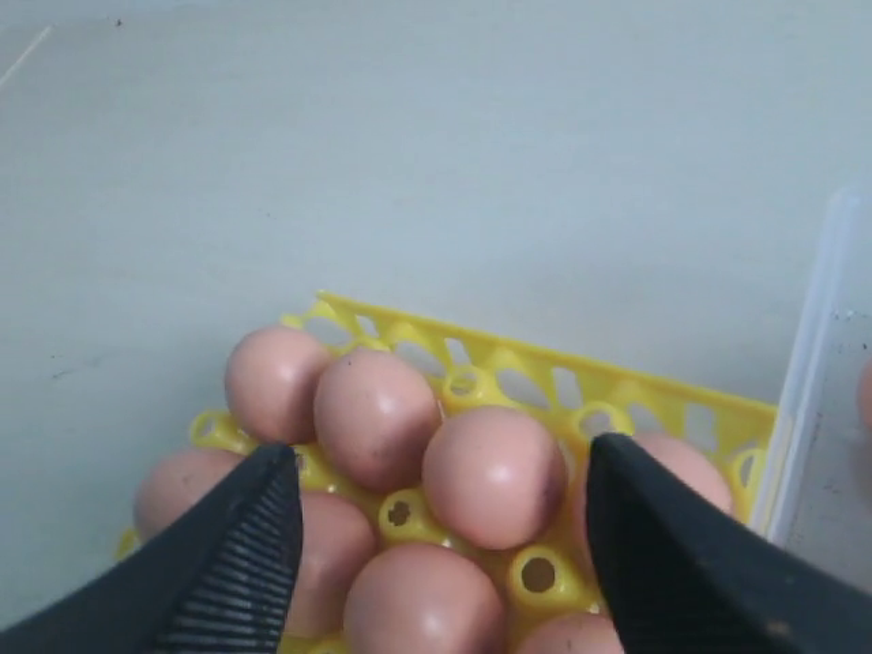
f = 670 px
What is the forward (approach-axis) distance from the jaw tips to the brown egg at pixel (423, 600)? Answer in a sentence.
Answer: Looking down the gripper's axis, the fingertips are behind the brown egg at pixel (423, 600) by 39 millimeters.
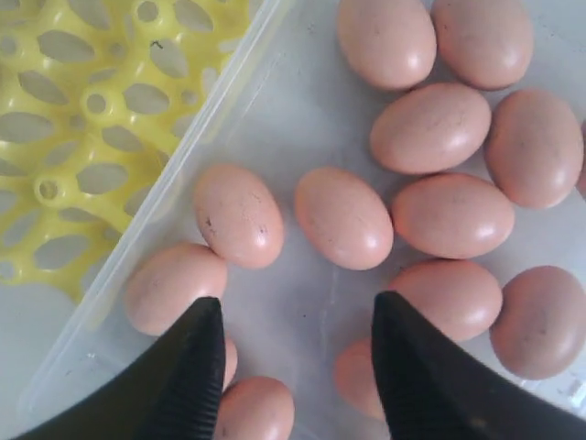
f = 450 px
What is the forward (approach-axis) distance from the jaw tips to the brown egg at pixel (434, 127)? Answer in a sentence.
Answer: Looking down the gripper's axis, the fingertips are behind the brown egg at pixel (434, 127) by 113 millimeters.
